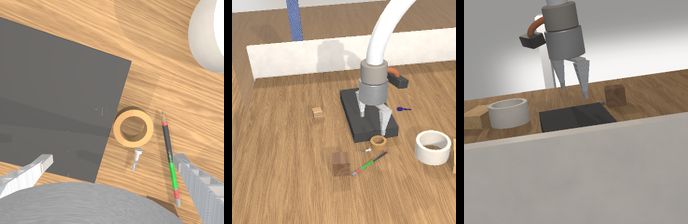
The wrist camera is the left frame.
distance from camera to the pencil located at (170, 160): 0.193m
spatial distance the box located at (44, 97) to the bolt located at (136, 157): 0.130m
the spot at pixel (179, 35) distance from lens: 0.161m
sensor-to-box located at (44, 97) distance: 0.148m
